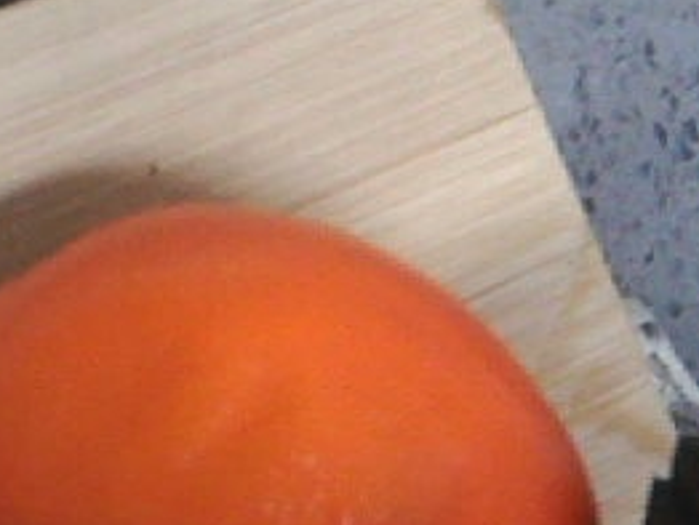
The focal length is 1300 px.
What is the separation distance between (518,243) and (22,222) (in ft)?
0.201

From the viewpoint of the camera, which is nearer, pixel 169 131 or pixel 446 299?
pixel 446 299

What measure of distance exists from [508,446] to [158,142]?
0.061 m

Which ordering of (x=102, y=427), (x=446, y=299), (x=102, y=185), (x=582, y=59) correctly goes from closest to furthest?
1. (x=102, y=427)
2. (x=446, y=299)
3. (x=102, y=185)
4. (x=582, y=59)

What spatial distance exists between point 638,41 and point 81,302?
10.8 cm

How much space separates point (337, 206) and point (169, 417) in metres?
0.062

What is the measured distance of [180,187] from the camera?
15.2cm

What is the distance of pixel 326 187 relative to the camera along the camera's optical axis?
6.24 inches

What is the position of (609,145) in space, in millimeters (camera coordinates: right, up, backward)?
(36, 16, -189)

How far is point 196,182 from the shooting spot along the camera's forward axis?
0.502ft

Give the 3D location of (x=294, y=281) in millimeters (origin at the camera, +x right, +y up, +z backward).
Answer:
(-5, -2, -111)

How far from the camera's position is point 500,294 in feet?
0.541

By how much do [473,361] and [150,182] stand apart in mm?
52

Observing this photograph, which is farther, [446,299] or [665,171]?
[665,171]

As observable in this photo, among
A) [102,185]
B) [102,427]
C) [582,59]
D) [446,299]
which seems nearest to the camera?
[102,427]

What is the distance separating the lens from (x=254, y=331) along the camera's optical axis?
0.106 m

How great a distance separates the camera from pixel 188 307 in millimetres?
107

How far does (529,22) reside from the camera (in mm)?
186

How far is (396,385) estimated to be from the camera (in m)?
0.108

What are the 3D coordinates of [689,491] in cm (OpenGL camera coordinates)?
(2.4, -1.6, -9.9)

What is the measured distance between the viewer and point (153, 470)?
0.326 feet
